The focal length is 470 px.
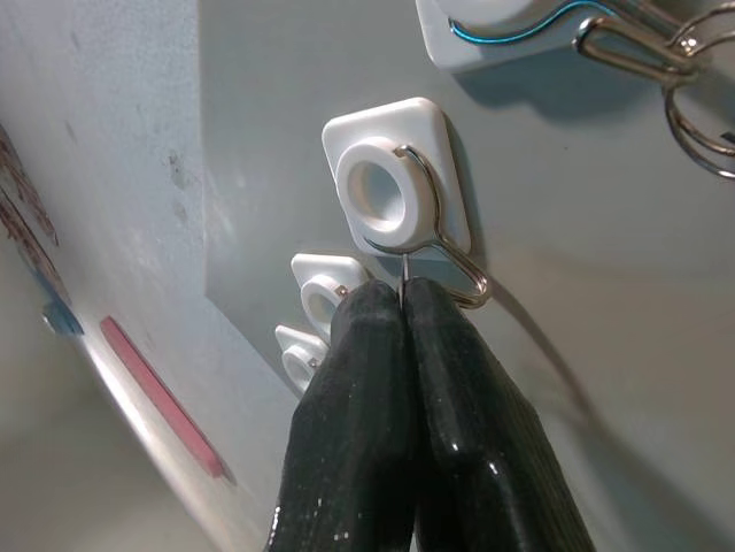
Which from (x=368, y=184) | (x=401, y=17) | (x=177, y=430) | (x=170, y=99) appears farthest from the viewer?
(x=177, y=430)

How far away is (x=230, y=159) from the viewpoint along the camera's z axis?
0.663ft

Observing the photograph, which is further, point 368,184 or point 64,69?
point 64,69

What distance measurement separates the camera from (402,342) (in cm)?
7.3

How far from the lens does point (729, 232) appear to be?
0.074 meters

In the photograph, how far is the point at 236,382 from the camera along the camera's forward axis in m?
0.364

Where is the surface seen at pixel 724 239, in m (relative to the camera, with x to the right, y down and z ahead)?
(0.058, -0.005, 0.075)

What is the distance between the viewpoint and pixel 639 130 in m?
0.076

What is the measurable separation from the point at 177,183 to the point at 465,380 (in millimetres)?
248

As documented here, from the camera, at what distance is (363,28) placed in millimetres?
108

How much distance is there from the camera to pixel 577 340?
0.108m

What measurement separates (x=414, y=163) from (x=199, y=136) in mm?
145

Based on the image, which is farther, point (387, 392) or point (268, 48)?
point (268, 48)

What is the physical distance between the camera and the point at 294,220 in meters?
0.178

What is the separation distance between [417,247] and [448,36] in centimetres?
5.1

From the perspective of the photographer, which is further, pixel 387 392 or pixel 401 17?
pixel 401 17

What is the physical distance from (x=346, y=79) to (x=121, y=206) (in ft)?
1.088

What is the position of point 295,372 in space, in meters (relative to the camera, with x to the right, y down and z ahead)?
(-0.035, 0.050, 0.229)

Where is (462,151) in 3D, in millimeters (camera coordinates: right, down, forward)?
(21, -26, 105)

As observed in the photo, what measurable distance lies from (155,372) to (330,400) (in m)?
0.695

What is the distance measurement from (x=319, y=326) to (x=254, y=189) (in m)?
0.063

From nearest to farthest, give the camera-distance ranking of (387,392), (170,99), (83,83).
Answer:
(387,392)
(170,99)
(83,83)

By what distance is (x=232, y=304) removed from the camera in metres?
0.286
